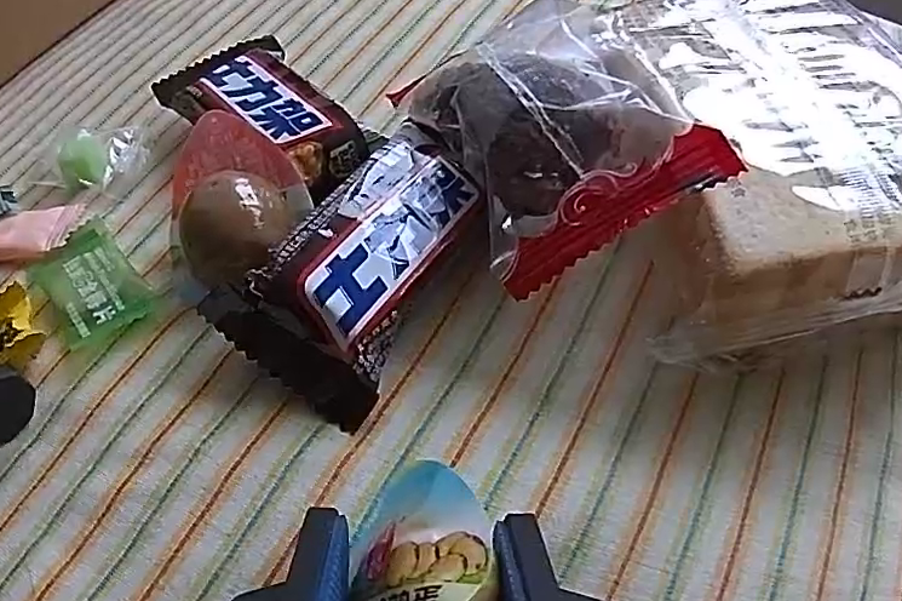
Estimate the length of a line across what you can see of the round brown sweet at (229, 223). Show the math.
True size ≈ 2.7 cm
Endpoints: (187, 266), (270, 183)
Size in the image = √((270 − 187)² + (266 − 183)²) = 117 px
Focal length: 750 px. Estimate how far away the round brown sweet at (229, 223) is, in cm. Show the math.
Depth = focal length × true size / size in the image = 750 × 2.7 / 117 = 17.3 cm
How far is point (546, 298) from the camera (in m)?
0.165
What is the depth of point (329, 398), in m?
0.147
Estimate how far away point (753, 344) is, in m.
0.139
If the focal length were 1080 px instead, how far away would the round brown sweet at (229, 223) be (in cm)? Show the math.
Depth = focal length × true size / size in the image = 1080 × 2.7 / 117 = 24.9 cm
